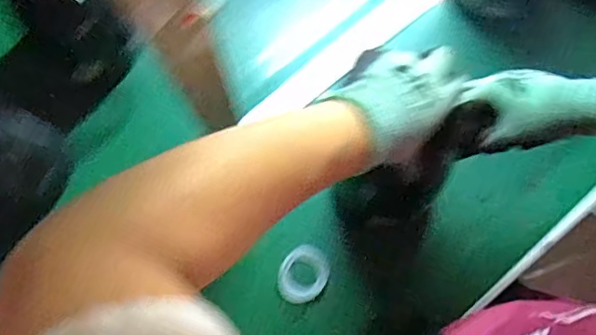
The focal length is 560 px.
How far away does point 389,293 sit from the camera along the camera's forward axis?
2.423 feet

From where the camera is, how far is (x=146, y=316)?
20.1 cm

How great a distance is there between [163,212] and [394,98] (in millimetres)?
225

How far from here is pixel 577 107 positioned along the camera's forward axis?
1.598ft

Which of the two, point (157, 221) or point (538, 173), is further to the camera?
point (538, 173)

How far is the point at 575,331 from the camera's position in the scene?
0.311 meters

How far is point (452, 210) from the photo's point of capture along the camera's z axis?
0.726 metres

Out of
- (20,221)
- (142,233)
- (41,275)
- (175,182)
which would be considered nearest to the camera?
(41,275)

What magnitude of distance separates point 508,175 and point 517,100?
0.216 m

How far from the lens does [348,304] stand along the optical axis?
2.404ft

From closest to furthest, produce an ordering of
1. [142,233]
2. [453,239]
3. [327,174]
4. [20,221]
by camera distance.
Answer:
1. [142,233]
2. [327,174]
3. [20,221]
4. [453,239]

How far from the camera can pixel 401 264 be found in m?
0.740

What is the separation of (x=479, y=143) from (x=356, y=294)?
0.286 m

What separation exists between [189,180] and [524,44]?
68.1 centimetres

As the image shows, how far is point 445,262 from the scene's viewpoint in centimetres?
73.7

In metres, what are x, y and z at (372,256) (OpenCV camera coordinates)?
(0.097, 0.116, 0.737)

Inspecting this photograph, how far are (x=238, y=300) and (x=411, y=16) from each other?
1.581 ft

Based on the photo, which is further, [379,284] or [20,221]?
[379,284]

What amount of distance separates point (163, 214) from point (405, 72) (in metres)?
0.250

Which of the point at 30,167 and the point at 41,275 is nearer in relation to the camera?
the point at 41,275

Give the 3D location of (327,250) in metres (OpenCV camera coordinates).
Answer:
(0.038, 0.108, 0.735)

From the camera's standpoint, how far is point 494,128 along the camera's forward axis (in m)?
0.530

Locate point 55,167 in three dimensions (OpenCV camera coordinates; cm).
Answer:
(-29.0, 0.0, 67.3)
